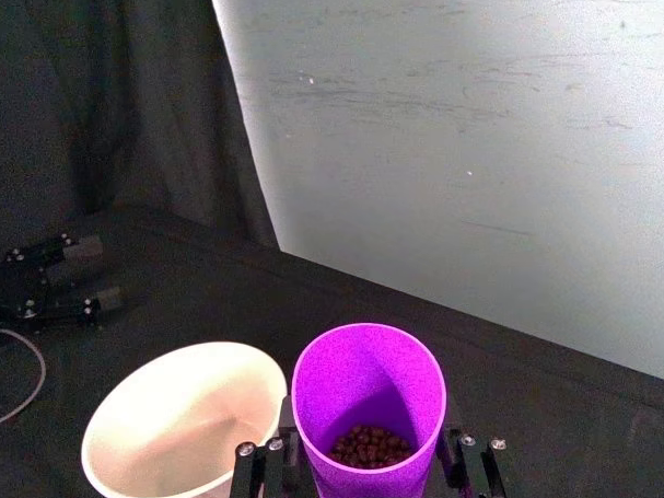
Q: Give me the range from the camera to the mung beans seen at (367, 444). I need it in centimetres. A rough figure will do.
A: approx. 17 cm
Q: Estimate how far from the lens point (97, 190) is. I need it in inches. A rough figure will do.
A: approx. 35 in
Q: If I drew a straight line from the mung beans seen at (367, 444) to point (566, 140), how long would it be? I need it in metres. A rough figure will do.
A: approx. 0.57 m
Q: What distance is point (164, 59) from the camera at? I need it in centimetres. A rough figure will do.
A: approx. 83 cm
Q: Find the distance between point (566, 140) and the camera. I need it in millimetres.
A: approx. 594 mm
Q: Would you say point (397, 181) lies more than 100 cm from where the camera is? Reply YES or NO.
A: NO
